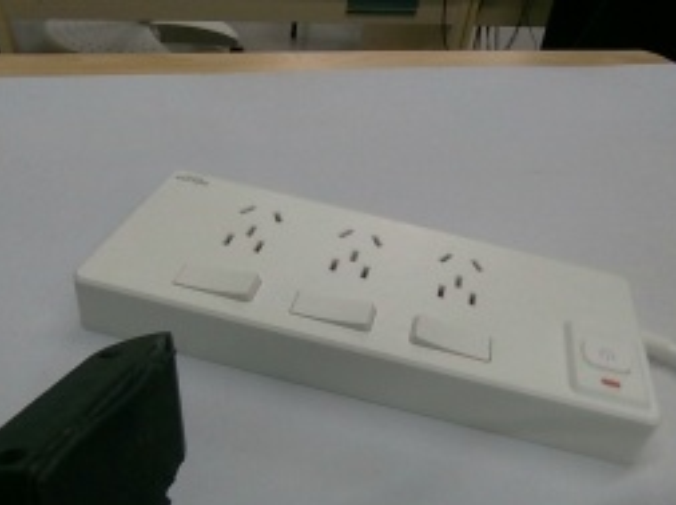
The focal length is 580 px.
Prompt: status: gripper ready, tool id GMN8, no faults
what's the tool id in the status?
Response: it's GMN8

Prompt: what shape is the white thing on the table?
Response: it's a long, flat rectangular block.

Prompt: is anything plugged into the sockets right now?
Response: no, all the sockets are empty.

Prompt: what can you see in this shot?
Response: a white power strip, a pale table top, a dark gripper finger and some blurry furniture behind

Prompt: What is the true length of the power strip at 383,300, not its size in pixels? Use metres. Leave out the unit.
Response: 0.209

